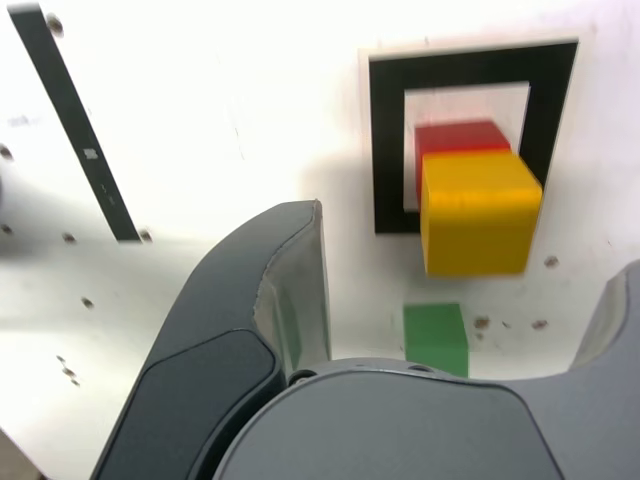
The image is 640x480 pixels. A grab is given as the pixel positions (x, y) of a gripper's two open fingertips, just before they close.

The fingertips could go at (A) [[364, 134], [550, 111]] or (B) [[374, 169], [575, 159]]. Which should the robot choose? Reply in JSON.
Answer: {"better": "B", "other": "misses"}

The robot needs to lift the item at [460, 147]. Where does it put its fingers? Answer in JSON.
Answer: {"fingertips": [[385, 216], [550, 209]]}

